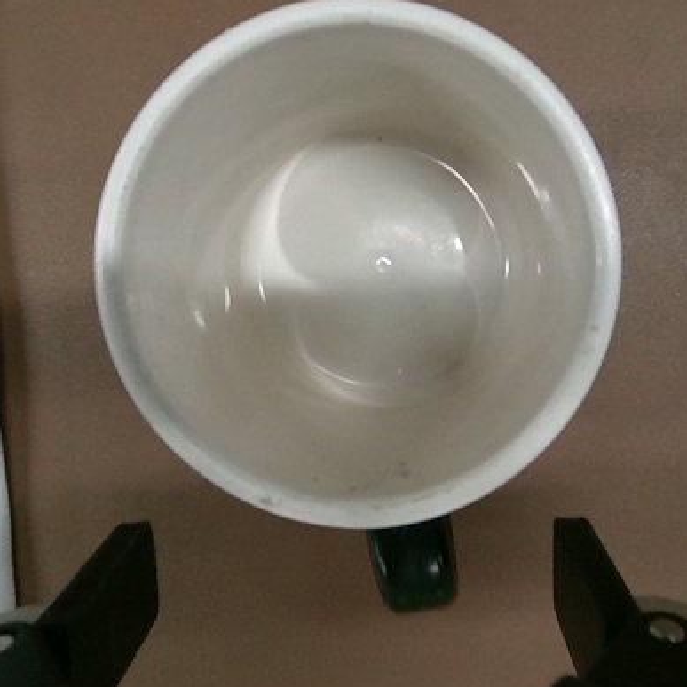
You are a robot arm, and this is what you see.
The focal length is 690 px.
Q: how far are the fingertips from the mug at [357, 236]?
8.4 cm
